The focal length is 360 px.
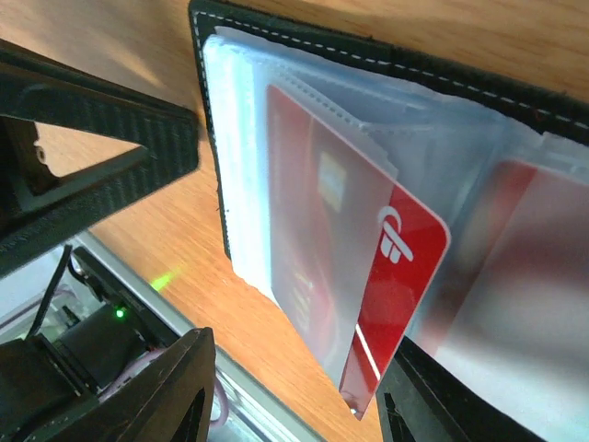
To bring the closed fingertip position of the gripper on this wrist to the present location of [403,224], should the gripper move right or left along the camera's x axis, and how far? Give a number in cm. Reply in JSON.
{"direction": "right", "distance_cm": 2.0}

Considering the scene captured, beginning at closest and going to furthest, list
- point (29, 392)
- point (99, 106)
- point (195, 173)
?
point (99, 106) < point (195, 173) < point (29, 392)

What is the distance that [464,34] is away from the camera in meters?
0.063

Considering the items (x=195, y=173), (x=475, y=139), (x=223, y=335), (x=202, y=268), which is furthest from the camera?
(x=223, y=335)

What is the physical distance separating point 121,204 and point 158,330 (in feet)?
0.832

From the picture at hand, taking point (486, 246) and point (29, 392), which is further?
point (29, 392)

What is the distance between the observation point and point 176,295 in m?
0.266

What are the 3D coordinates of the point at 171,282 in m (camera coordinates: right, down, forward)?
(-0.085, 0.045, 0.255)

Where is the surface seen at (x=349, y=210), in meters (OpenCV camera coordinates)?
(0.013, -0.002, 0.079)

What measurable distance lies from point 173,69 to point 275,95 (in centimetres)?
5.5

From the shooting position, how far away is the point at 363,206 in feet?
0.245

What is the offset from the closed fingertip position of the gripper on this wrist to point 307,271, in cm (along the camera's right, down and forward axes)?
(0.4, -1.8, 1.2)

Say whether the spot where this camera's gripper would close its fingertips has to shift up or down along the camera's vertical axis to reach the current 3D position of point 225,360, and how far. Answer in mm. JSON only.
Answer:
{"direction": "down", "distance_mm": 79}

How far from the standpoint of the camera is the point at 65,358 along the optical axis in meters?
0.307

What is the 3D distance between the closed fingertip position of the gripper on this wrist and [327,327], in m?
0.017

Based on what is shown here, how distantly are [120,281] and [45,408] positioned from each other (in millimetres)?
116

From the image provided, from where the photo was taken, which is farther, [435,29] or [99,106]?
[99,106]

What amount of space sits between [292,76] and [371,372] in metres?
0.075

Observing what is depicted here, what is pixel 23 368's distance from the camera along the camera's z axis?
282mm

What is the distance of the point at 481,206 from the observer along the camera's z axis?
0.070m

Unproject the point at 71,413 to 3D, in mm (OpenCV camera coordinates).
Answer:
(-176, 156, 285)

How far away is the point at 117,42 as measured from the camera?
134mm

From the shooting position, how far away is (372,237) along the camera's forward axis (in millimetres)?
75

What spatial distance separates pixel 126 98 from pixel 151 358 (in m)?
0.279

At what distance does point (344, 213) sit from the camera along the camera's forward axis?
81 mm

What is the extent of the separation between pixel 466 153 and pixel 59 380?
0.347 meters
